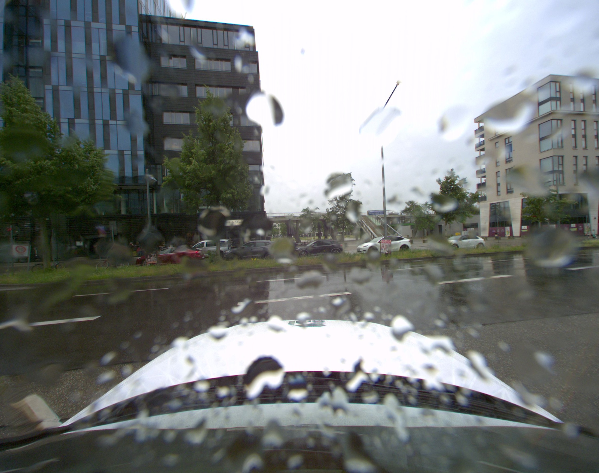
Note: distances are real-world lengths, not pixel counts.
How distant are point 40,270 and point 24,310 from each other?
7.30 ft

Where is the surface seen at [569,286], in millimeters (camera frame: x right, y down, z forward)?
(6993, 1320, 5893)

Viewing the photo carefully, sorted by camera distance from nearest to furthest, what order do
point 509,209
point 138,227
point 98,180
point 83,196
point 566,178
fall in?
point 83,196, point 98,180, point 138,227, point 566,178, point 509,209

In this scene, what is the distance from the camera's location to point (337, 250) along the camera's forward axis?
18.4 meters

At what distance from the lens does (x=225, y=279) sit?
1182 centimetres

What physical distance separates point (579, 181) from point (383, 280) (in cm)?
4568

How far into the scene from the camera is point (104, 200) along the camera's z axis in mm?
15720

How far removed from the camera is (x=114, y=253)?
23.3m

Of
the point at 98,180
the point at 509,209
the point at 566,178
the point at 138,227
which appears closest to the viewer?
the point at 98,180

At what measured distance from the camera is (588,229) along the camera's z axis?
3599 centimetres

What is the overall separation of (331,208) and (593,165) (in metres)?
49.5

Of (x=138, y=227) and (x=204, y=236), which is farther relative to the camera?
(x=204, y=236)

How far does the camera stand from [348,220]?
15.7 m

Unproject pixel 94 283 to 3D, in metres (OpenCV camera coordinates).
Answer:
(-9.63, 2.18, 10.33)

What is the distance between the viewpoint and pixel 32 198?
12.9m

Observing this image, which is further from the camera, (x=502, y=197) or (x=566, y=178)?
(x=502, y=197)

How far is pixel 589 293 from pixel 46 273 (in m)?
23.5

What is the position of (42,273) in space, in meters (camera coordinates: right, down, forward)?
(-15.40, 2.25, 13.22)

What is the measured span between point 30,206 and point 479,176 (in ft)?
212

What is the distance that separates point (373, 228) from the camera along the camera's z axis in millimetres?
40145

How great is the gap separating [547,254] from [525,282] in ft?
59.3

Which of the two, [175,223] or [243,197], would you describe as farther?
[175,223]

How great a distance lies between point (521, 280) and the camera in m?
6.75
